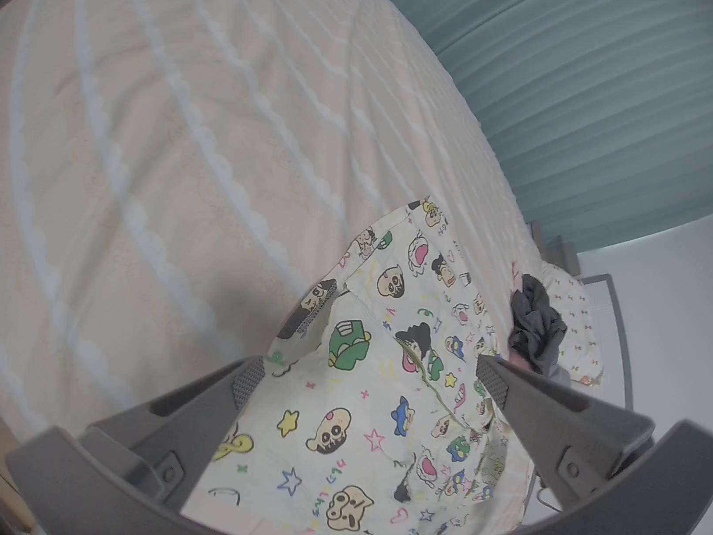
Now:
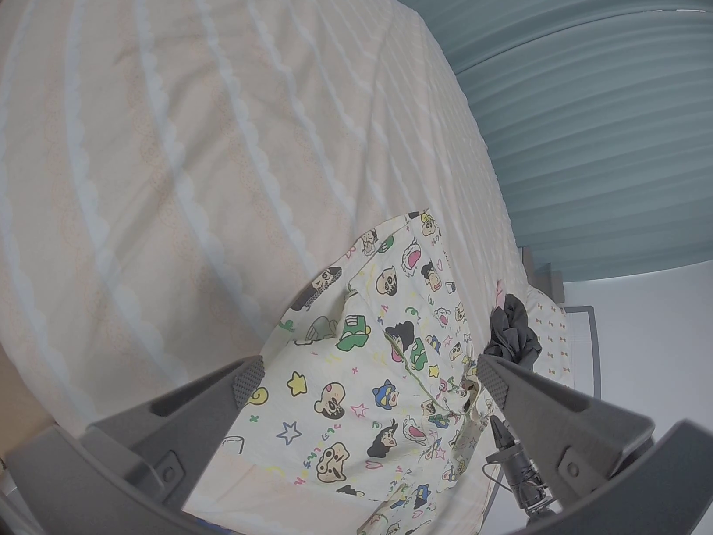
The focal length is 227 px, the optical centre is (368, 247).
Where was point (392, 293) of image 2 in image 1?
[399, 294]
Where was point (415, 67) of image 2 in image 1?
[393, 49]
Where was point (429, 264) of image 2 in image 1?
[439, 257]
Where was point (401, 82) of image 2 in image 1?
[379, 65]
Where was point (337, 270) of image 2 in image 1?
[331, 284]
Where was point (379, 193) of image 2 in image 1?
[371, 186]
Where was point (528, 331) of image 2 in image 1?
[551, 311]
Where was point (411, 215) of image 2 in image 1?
[411, 206]
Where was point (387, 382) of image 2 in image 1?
[402, 400]
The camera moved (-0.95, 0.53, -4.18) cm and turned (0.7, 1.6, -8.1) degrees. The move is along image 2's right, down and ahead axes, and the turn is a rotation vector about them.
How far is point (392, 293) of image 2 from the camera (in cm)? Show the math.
In image 1: (399, 294)
Lens distortion: small
Without the rotation = (399, 294) rotated by (-0.7, -1.6, 8.1) degrees = (386, 300)
Shift in y = 300 − 293 = 7 px, too small to triangulate
Depth ≈ 30.6 cm
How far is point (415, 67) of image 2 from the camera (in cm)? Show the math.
In image 1: (393, 49)
Lens distortion: too large to triangulate
Depth ≈ 53.5 cm
